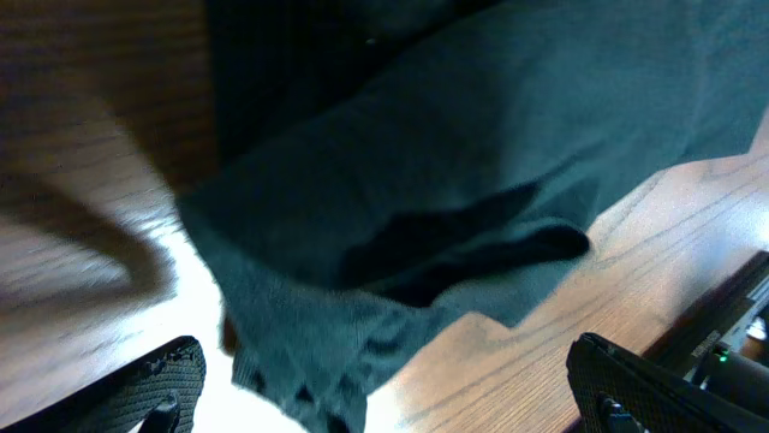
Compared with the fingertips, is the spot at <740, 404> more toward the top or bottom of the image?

bottom

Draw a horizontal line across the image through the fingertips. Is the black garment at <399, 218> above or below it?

above

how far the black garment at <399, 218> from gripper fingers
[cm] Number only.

3.6

